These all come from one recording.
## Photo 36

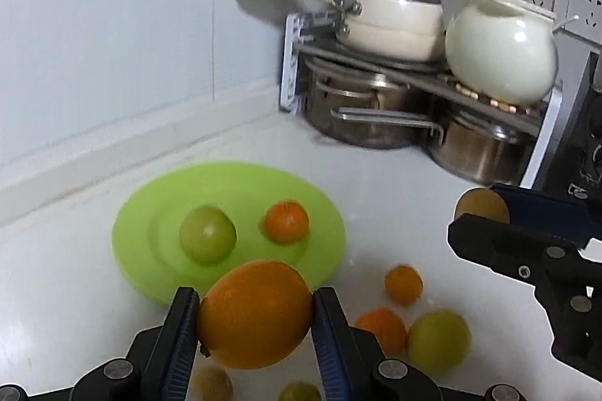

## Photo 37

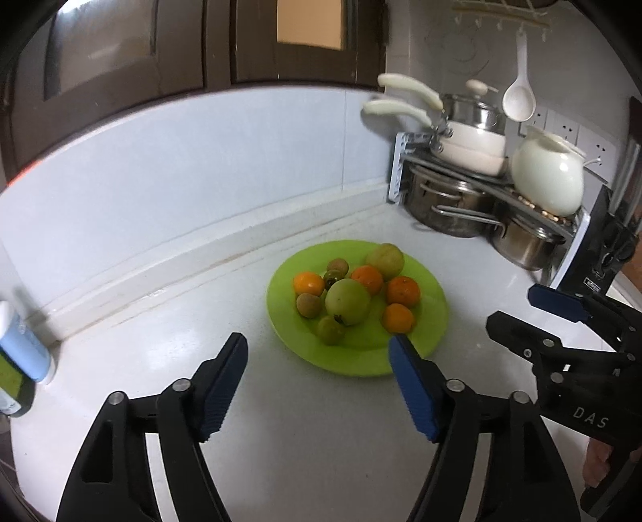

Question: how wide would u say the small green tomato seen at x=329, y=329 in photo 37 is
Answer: 2.8 cm

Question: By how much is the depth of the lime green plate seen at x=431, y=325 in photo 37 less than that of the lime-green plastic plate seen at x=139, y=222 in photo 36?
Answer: 11.3 cm

